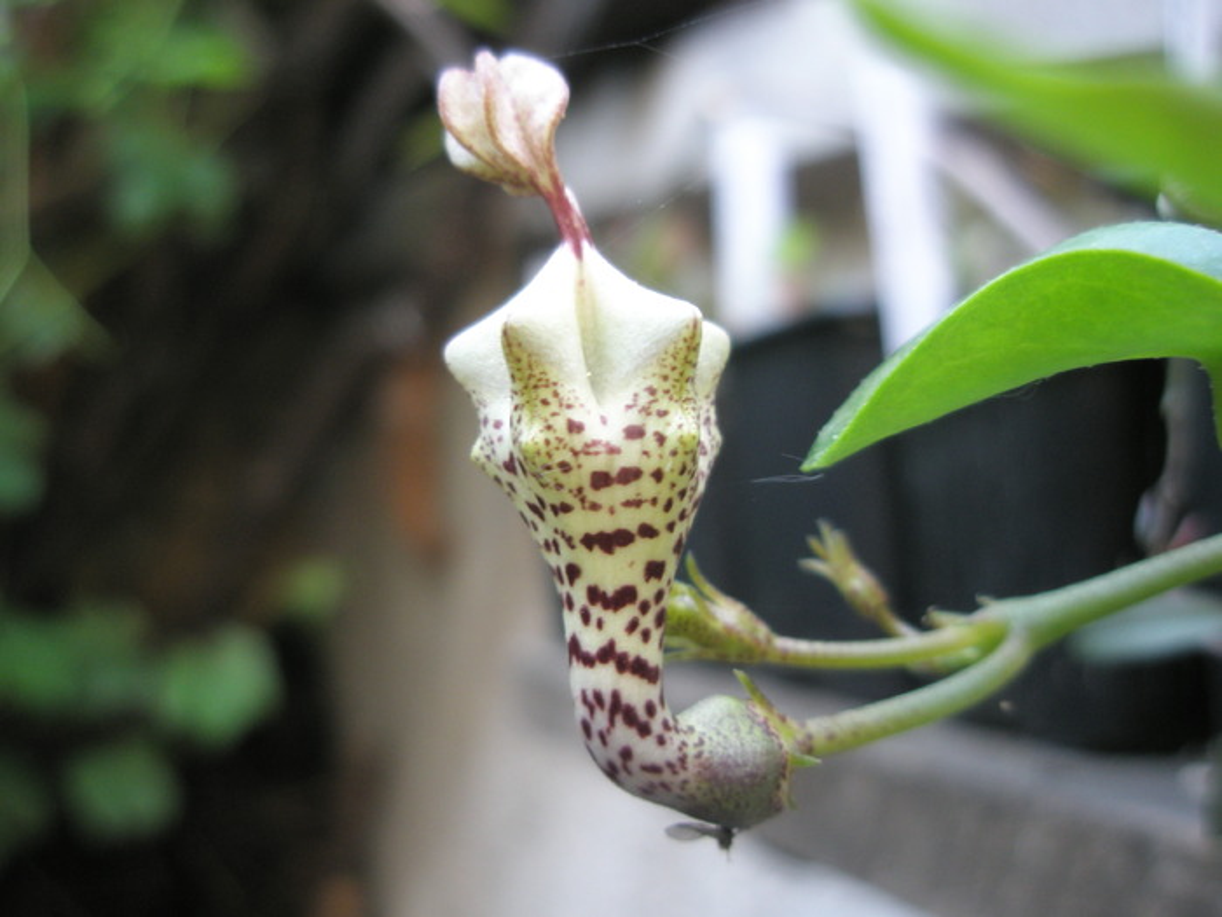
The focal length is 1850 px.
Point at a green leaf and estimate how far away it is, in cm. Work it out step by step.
Pixel: (219, 685)
Endpoints: (164, 725), (269, 647)
Apparent span = sqrt((269 - 164)^2 + (725 - 647)^2) = 131 px
Actual span: about 3.1 cm
Depth = focal length * actual span / apparent span = 1850 * 3.1 / 131 = 43.8 cm
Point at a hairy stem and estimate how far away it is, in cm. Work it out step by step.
Pixel: (919, 701)
Endpoints: (800, 750), (1034, 650)
Apparent span = sqrt((1034 - 800)^2 + (750 - 650)^2) = 254 px
Actual span: about 1.6 cm
Depth = focal length * actual span / apparent span = 1850 * 1.6 / 254 = 11.7 cm
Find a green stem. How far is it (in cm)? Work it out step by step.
Pixel: (878, 647)
Endpoints: (728, 661), (1004, 633)
Apparent span = sqrt((1004 - 728)^2 + (661 - 633)^2) = 277 px
Actual span: about 1.8 cm
Depth = focal length * actual span / apparent span = 1850 * 1.8 / 277 = 12.0 cm
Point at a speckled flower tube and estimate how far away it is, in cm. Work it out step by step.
Pixel: (603, 468)
Endpoints: (487, 55), (707, 820)
Apparent span = sqrt((707 - 487)^2 + (820 - 55)^2) = 796 px
Actual span: about 4.9 cm
Depth = focal length * actual span / apparent span = 1850 * 4.9 / 796 = 11.4 cm
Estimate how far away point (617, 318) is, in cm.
11.3
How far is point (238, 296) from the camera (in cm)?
49.8
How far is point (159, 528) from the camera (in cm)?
52.6
